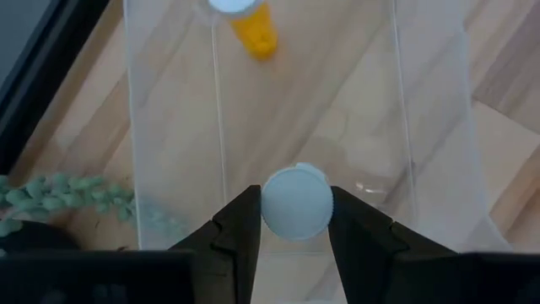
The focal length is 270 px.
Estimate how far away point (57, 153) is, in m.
0.20
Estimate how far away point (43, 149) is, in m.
0.21
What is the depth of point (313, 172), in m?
0.09
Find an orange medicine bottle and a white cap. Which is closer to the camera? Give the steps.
Orange medicine bottle: pixel (246, 13), depth: about 11.8 cm
White cap: pixel (297, 202), depth: about 9.4 cm
Compare the depths: 9.4 < 11.8
Answer: white cap
